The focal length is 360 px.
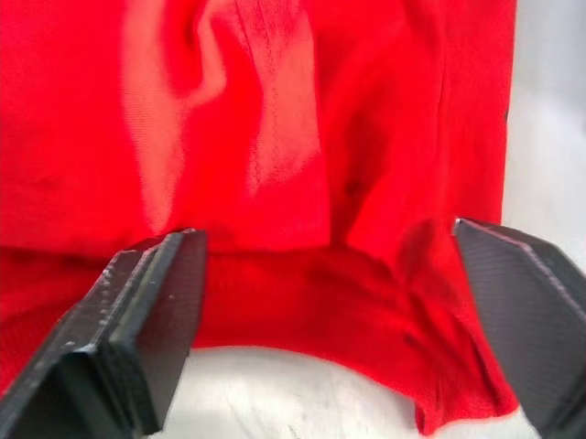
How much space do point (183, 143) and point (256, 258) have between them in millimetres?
38

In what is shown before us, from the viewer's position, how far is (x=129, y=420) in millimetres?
62

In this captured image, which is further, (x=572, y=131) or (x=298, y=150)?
(x=572, y=131)

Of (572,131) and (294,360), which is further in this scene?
(572,131)

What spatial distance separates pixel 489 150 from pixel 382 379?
90 mm

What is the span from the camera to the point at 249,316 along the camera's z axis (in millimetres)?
103

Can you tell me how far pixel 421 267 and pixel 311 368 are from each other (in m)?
0.046

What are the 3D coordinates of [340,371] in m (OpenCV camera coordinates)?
(0.014, 0.047, 0.109)

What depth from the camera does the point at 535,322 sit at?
0.069 metres

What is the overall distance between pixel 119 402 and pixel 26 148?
64 millimetres

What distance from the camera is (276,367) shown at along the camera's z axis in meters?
0.105

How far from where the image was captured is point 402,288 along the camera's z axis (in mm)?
114

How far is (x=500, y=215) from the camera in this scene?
0.410 ft

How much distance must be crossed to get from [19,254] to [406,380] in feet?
0.358

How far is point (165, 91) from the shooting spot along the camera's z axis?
9.2 centimetres

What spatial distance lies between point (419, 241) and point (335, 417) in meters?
0.060

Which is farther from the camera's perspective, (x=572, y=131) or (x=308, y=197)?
(x=572, y=131)

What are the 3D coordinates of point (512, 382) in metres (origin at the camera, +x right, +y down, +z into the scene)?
(0.046, 0.034, 0.074)

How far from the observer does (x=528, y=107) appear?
154 mm

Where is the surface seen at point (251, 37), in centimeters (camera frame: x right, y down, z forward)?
(-1.1, -4.8, 9.4)

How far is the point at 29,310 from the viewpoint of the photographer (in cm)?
8.1
